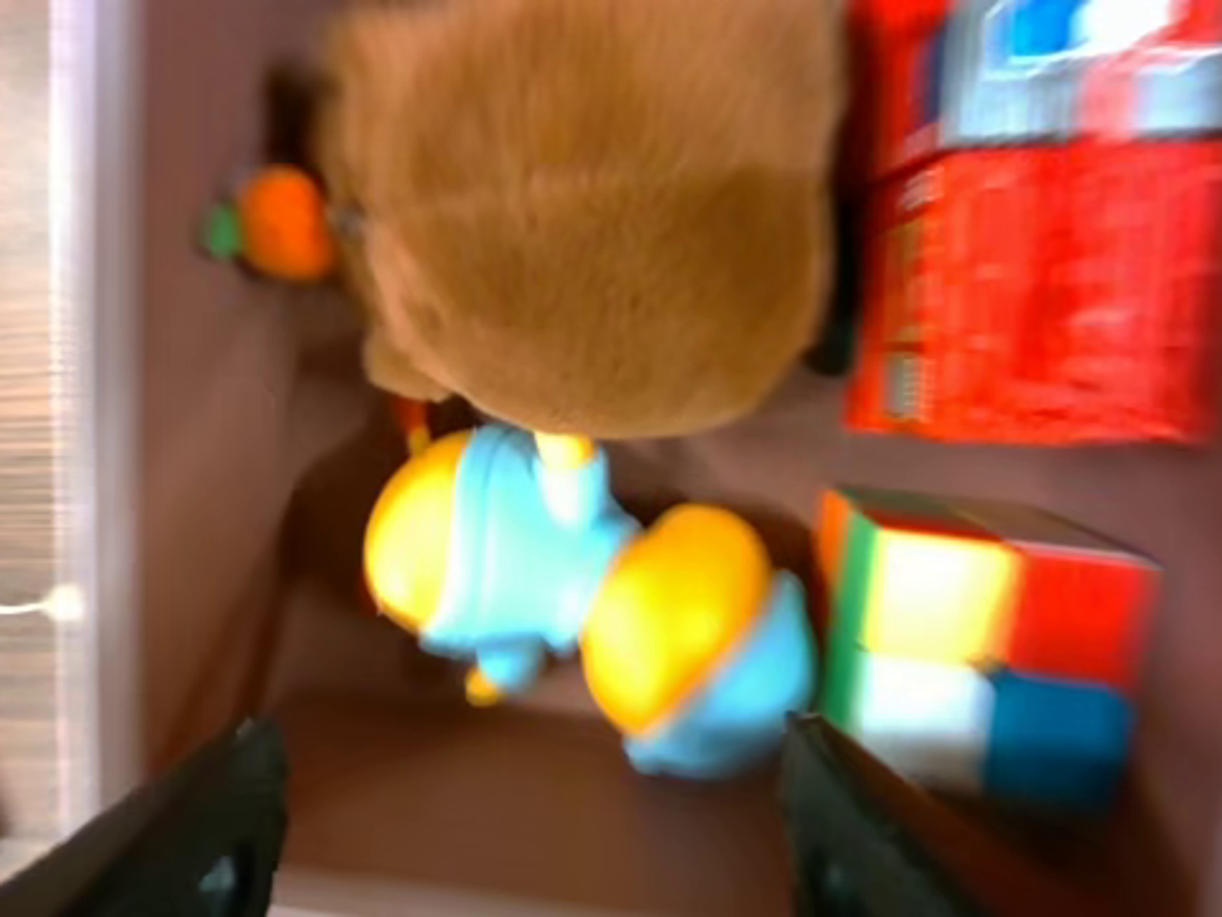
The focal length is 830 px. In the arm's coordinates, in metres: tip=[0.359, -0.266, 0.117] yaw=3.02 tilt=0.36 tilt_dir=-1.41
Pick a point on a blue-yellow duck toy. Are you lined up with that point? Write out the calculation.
Blue-yellow duck toy: at (523, 574)
Where the gripper would land: (574, 579)
Error right in the image ≈ -0.011 m
Error up in the image ≈ 0.002 m
Image right, in the arm's axes = (cos(yaw), sin(yaw)) = (cos(3.02), sin(3.02)) = (-0.993, 0.121)
Image up, in the arm's axes = (-sin(yaw), cos(yaw)) = (-0.121, -0.993)
Move = error right × image right + error up × image up = -0.011 × (-0.993, 0.121) + 0.002 × (-0.121, -0.993) = (0.011, -0.003) m
Goal = tip + move = (0.359, -0.266) + (0.011, -0.003) = (0.370, -0.269) m
Length of the move = √(0.011² + (-0.003)²) = 0.011 m
Lined up (within 0.02 m)? 0.011 < 0.02, so yes
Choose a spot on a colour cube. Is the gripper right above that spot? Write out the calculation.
Colour cube: at (991, 599)
Where the gripper would land: (574, 579)
Error right in the image ≈ 0.078 m
Error up in the image ≈ 0.002 m
Image right, in the arm's axes = (cos(yaw), sin(yaw)) = (cos(3.02), sin(3.02)) = (-0.993, 0.121)
Image up, in the arm's axes = (-sin(yaw), cos(yaw)) = (-0.121, -0.993)
Move = error right × image right + error up × image up = 0.078 × (-0.993, 0.121) + 0.002 × (-0.121, -0.993) = (-0.078, 0.007) m
Goal = tip + move = (0.359, -0.266) + (-0.078, 0.007) = (0.281, -0.259) m
Length of the move = √((-0.078)² + 0.007²) = 0.078 m
Lined up (within 0.02 m)? 0.078 ≥ 0.02, so no
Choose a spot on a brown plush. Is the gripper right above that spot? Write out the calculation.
Brown plush: at (574, 143)
Where the gripper would land: (574, 579)
Error right in the image ≈ 0.002 m
Error up in the image ≈ 0.078 m
Image right, in the arm's axes = (cos(yaw), sin(yaw)) = (cos(3.02), sin(3.02)) = (-0.993, 0.121)
Image up, in the arm's axes = (-sin(yaw), cos(yaw)) = (-0.121, -0.993)
Move = error right × image right + error up × image up = 0.002 × (-0.993, 0.121) + 0.078 × (-0.121, -0.993) = (-0.011, -0.077) m
Goal = tip + move = (0.359, -0.266) + (-0.011, -0.077) = (0.348, -0.343) m
Length of the move = √((-0.011)² + (-0.077)²) = 0.078 m
Lined up (within 0.02 m)? 0.078 ≥ 0.02, so no
